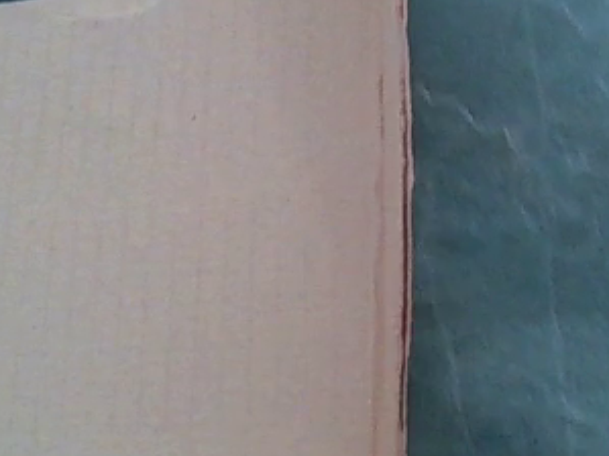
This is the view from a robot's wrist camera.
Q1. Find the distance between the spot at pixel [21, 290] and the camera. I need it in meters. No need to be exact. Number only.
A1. 0.14

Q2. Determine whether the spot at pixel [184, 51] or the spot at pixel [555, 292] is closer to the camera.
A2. spot at pixel [555, 292]

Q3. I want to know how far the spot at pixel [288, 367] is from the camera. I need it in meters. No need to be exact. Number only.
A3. 0.12

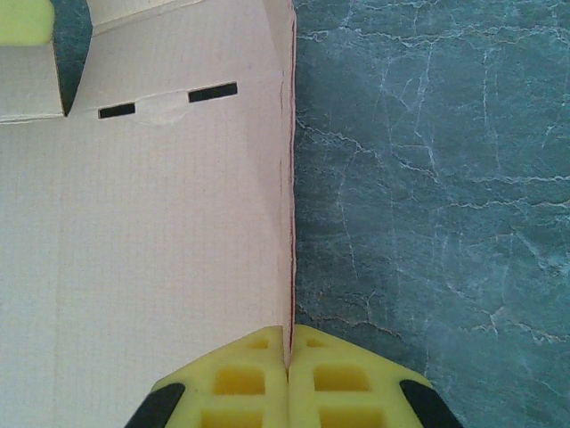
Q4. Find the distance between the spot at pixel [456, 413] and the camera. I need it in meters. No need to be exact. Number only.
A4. 0.12

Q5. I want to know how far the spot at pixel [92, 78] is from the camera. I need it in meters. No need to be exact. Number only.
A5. 0.13

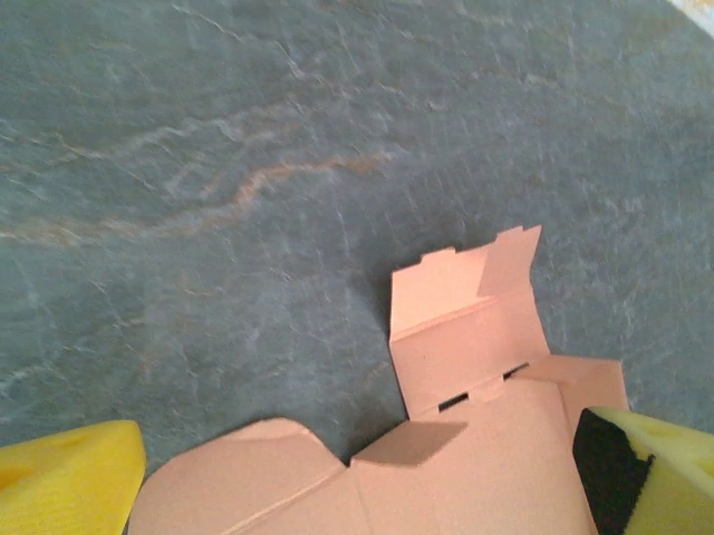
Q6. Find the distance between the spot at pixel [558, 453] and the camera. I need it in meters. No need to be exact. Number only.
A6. 0.27

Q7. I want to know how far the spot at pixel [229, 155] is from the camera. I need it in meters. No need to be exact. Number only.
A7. 0.19

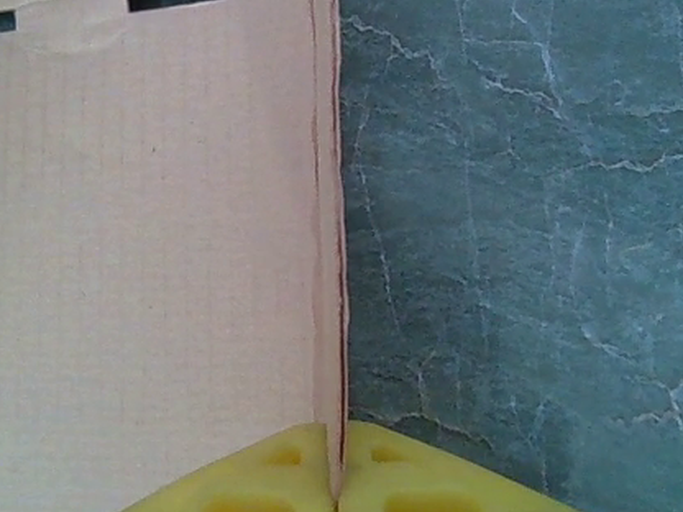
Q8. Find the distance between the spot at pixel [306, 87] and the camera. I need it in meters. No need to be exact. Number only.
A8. 0.12

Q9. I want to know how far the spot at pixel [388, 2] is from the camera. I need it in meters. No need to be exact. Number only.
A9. 0.12

